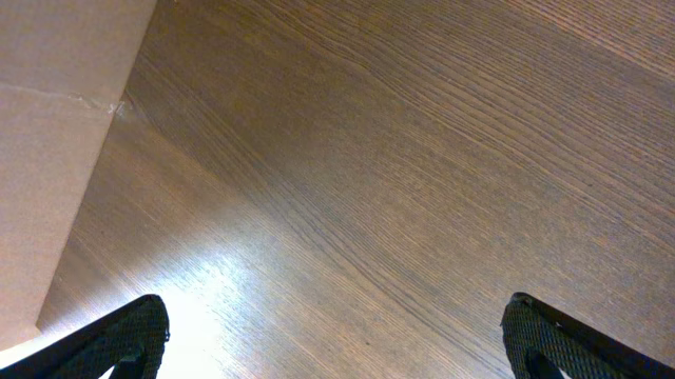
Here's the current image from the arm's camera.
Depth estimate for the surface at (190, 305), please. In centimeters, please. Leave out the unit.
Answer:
41.9
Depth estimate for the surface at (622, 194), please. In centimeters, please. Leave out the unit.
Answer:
26.2
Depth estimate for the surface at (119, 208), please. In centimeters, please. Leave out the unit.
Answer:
44.8
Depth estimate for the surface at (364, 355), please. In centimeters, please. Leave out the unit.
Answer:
34.5
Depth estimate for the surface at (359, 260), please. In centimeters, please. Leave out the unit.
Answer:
33.9
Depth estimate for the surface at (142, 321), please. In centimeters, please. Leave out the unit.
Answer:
8.3
